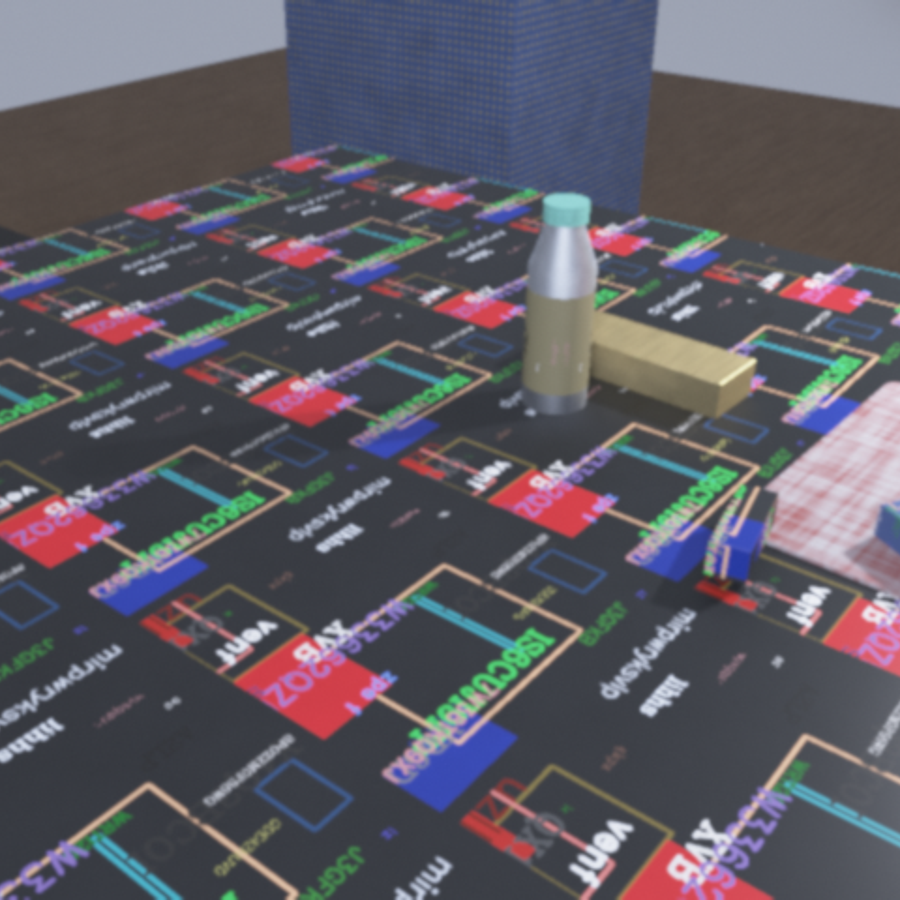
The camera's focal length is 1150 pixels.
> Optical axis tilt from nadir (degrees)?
60°
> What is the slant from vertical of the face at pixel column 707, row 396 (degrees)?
1°
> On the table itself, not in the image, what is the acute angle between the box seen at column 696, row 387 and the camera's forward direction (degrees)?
51°
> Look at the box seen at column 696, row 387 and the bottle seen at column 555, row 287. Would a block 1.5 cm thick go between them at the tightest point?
yes
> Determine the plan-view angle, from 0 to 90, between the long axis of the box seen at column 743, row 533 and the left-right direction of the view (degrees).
64°
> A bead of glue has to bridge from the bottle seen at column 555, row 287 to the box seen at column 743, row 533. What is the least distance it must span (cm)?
15.7 cm
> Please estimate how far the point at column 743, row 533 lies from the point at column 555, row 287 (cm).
21.7 cm
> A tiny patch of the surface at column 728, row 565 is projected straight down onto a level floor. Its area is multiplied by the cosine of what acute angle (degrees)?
90°
